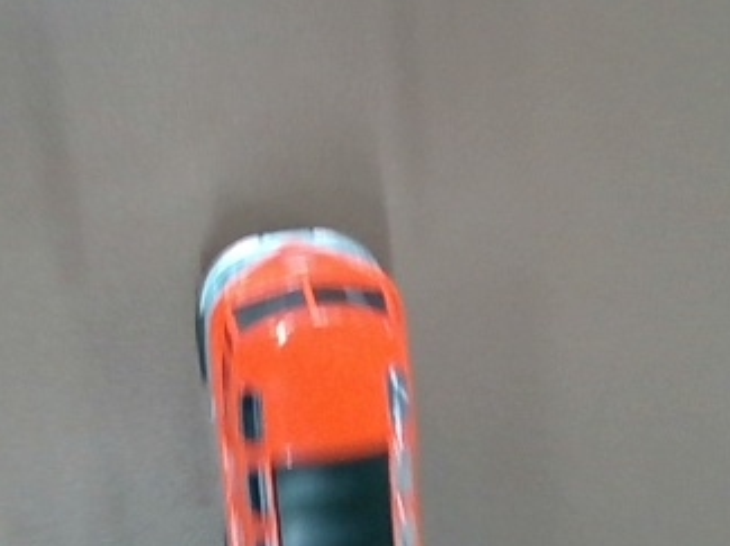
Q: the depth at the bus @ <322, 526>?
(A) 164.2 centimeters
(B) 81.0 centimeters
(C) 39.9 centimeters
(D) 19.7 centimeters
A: (D) 19.7 centimeters
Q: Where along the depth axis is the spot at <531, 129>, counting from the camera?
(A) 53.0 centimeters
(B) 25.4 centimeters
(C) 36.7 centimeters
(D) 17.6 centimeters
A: (B) 25.4 centimeters
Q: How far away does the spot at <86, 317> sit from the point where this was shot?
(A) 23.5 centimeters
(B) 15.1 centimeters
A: (A) 23.5 centimeters
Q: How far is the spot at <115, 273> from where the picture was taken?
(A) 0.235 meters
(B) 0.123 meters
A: (A) 0.235 meters
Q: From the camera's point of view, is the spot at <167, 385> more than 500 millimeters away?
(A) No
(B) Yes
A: (A) No
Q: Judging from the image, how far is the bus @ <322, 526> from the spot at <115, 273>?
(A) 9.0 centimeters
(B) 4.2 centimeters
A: (A) 9.0 centimeters
